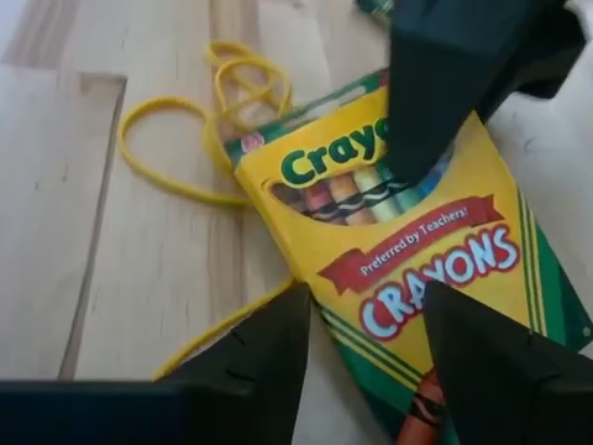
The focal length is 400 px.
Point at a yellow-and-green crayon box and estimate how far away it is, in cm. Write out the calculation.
Position in the image: (374, 236)
Endpoints: (317, 305), (517, 188)
Apparent span = sqrt((517 - 317)^2 + (305 - 188)^2) = 232 px
Actual span ≈ 7.0 cm
Distance = focal length * actual span / apparent span = 400 * 7.0 / 232 = 12.1 cm
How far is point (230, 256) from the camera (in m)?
0.129
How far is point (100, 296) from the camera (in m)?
0.112
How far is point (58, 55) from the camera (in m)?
0.160
